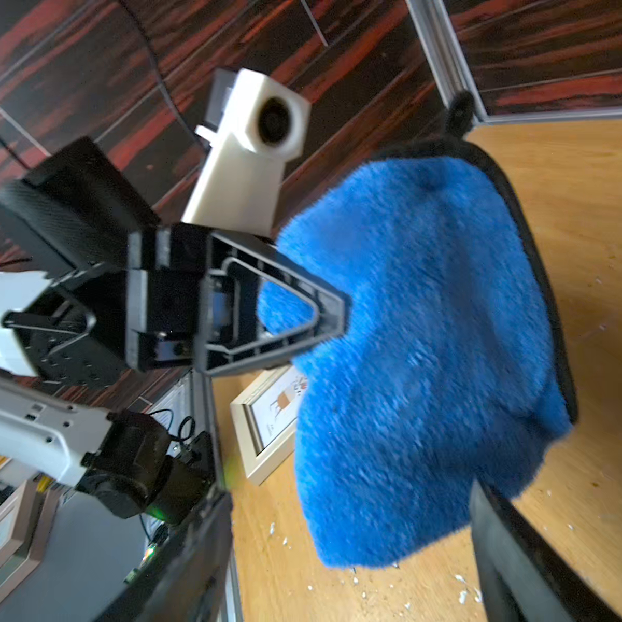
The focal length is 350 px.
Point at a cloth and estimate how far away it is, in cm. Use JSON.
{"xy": [421, 350], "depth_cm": 12.4}
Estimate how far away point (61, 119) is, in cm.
52.5
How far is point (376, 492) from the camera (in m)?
0.121
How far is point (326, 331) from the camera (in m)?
0.133
